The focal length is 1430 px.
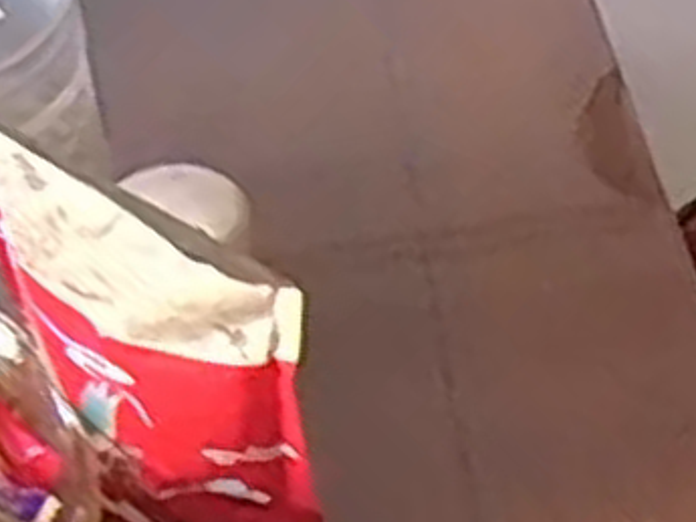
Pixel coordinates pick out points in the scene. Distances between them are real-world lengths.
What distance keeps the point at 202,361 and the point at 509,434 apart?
162 millimetres

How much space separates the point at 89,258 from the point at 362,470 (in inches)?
5.70

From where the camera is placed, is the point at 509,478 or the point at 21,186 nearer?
the point at 21,186

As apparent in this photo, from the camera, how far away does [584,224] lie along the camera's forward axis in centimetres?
60.0

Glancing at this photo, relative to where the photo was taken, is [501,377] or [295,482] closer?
[295,482]

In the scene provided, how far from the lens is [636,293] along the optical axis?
0.57 meters

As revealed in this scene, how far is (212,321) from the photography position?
38.6 centimetres

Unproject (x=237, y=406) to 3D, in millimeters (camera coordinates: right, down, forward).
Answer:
(-31, 40, 404)

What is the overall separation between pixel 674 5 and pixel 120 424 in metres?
1.47

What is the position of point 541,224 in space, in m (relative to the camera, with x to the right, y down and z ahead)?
(0.081, -0.015, 0.597)

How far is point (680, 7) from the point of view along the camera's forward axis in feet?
5.81

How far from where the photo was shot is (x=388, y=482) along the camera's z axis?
0.50 meters

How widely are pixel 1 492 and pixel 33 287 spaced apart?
6.0 cm

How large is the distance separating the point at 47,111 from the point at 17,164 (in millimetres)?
100

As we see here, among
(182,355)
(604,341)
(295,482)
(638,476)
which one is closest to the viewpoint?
(182,355)

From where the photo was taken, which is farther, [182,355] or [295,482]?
[295,482]

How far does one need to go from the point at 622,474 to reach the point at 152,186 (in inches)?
7.63

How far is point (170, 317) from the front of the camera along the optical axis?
1.288 feet

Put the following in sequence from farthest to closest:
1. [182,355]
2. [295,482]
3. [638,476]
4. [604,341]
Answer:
[604,341], [638,476], [295,482], [182,355]

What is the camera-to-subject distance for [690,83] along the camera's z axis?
70.19 inches

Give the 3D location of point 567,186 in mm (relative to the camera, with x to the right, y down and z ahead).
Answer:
(96, -32, 615)

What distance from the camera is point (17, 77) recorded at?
1.555 ft

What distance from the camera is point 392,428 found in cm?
51.8
